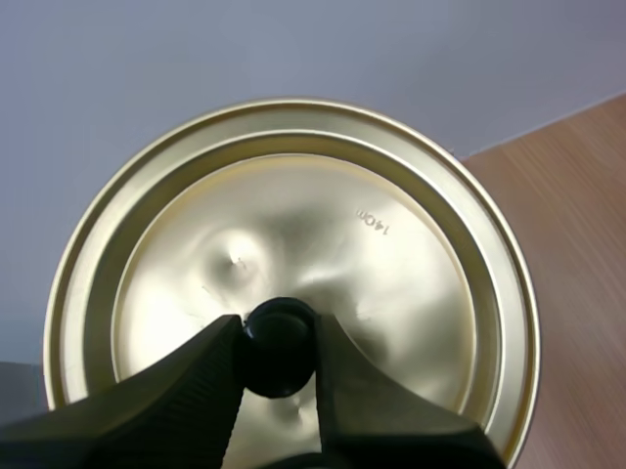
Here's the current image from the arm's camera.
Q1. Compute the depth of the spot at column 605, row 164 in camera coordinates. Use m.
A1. 0.422 metres.

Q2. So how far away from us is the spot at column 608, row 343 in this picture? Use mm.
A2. 355 millimetres.

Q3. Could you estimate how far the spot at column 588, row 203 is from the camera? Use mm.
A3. 410 millimetres.

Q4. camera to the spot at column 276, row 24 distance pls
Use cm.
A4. 25.1 centimetres.

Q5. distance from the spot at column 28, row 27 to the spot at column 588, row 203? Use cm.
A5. 51.6 centimetres.

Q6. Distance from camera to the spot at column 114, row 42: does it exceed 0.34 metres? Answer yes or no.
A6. No.

